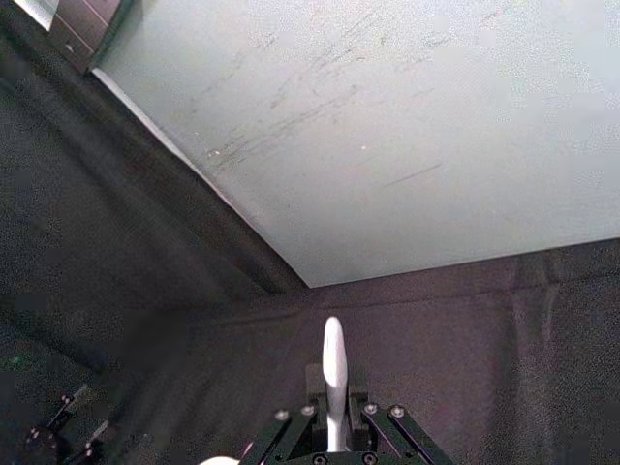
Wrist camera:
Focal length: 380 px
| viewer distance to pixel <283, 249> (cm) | 101.9 |
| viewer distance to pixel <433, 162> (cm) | 66.0 |
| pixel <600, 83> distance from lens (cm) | 48.7 |
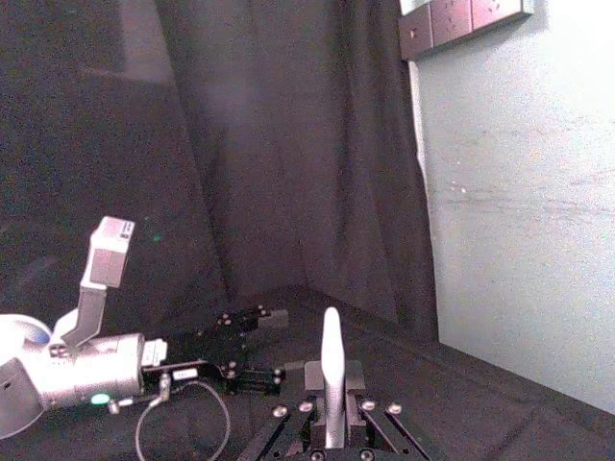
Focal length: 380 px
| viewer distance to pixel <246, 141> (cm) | 79.4 |
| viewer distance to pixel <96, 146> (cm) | 68.4 |
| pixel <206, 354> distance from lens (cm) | 36.5 |
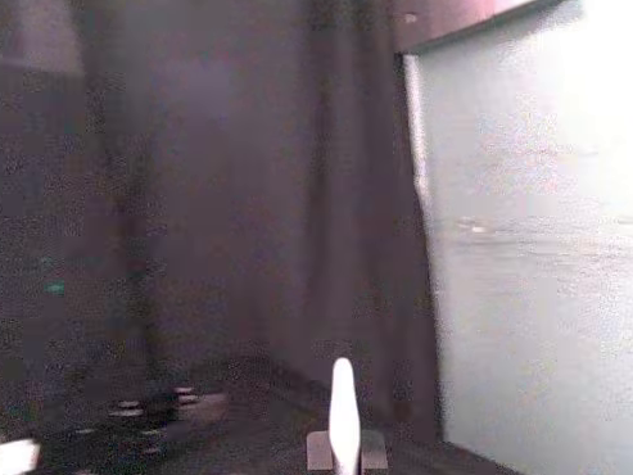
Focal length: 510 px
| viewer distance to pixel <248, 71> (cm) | 78.6 |
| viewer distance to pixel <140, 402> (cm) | 36.9 |
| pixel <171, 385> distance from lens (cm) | 74.3 |
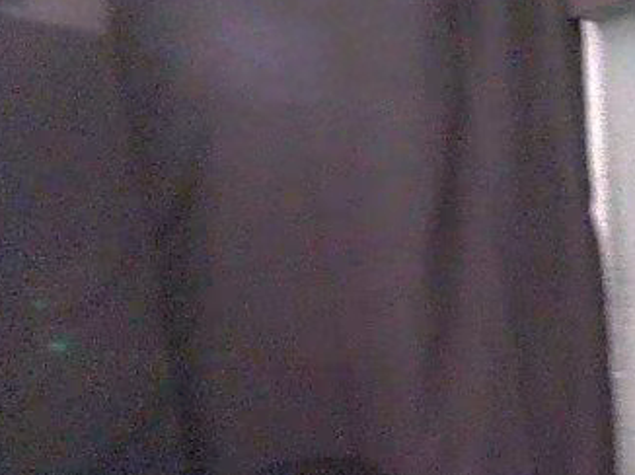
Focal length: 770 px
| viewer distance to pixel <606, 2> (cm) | 78.8 |
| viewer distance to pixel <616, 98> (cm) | 83.0 |
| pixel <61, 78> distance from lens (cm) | 76.0 |
